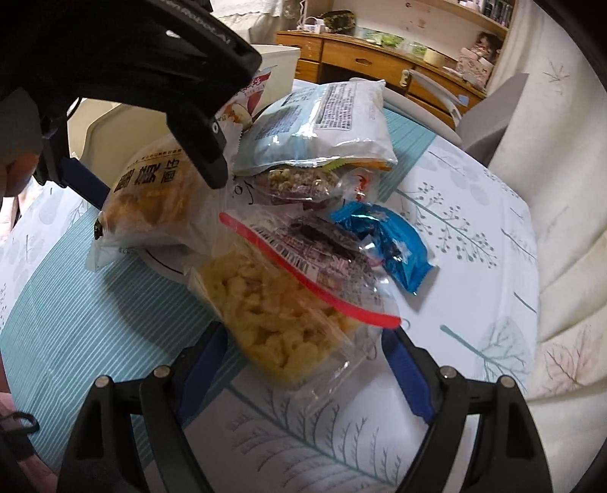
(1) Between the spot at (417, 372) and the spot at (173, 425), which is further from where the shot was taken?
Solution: spot at (417, 372)
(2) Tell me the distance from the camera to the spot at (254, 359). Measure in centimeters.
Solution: 9.9
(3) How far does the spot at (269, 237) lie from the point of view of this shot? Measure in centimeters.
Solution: 10.9
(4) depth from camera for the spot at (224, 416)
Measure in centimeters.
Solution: 10.1
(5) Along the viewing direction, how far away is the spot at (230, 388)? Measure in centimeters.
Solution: 11.0
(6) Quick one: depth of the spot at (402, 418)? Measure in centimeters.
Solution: 10.6
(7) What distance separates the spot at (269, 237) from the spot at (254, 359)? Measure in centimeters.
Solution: 5.8
